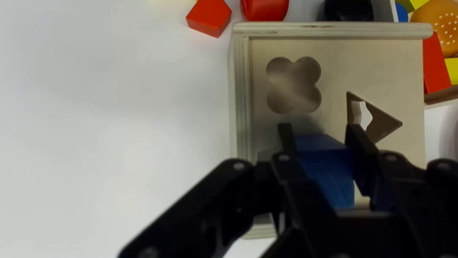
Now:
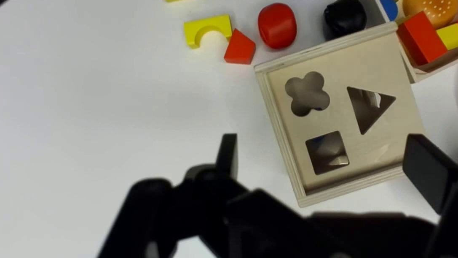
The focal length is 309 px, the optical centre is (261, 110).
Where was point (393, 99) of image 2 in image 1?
[399, 124]
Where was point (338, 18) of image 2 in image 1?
[341, 11]
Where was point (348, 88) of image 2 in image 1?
[348, 93]
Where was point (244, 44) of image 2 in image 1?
[217, 8]
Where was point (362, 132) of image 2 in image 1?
hidden
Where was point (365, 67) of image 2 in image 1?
[376, 72]
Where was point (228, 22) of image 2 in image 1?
out of view
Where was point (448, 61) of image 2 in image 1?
[449, 97]
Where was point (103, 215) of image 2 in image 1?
out of view
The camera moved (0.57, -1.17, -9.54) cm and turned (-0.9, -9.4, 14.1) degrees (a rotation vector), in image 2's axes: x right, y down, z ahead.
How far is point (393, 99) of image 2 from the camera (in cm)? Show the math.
Match in image 1: (399, 124)
Lens distortion: small
Corrected for the turn = (399, 124) rotated by (0.9, 9.4, -14.1) degrees = (463, 76)
Disparity in x = 463 - 393 = 70 px
Pixels from centre = 463 - 261 = 202 px
Depth = (focal length * move right - pixels from centre * move ahead) / disparity = (309 * 0.57 - 202 * (-9.54)) / 70 = (176.13 - (-1927.08)) / 70 = 2103.21 / 70 = 30.0 cm
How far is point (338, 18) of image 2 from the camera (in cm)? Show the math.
Match in image 1: (341, 11)
Lens distortion: small
Corrected for the turn = (341, 11) rotated by (0.9, 9.4, -14.1) degrees = (369, -24)
Disparity in y = -24 - 18 = -42 px
Pixels from centre = -24 - 110 = -134 px
Depth = (focal length * move down - pixels from centre * move ahead) / disparity = (309 * (-1.17) - (-134) * (-9.54)) / (-42) = (-361.53 - 1278.36) / (-42) = -1639.89 / (-42) = 39.0 cm
